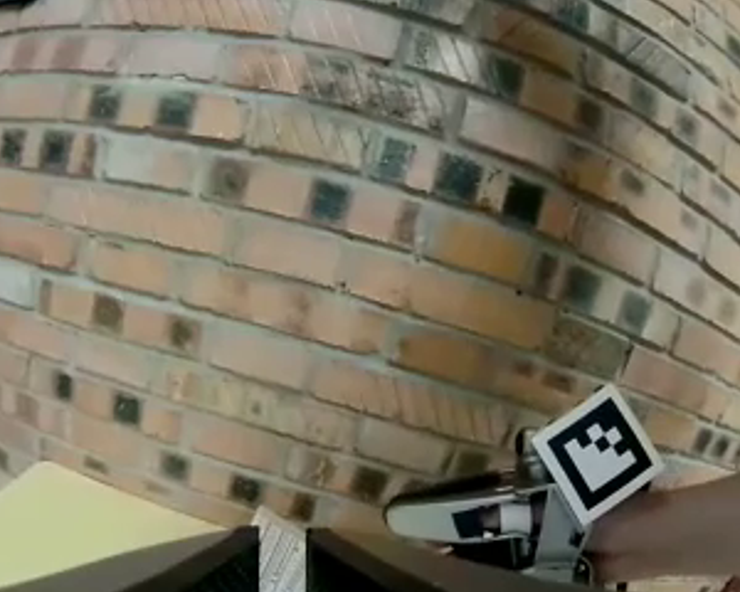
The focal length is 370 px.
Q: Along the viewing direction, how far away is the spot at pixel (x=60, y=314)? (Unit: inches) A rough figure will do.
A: 14
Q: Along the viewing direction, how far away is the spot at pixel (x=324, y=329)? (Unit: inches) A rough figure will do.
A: 16
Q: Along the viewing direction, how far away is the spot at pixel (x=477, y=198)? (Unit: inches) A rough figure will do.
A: 16
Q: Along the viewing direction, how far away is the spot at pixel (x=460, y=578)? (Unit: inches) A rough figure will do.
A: 3
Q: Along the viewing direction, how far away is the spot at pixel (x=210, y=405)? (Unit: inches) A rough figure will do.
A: 16
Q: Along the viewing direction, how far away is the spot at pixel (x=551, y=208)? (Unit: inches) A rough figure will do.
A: 16
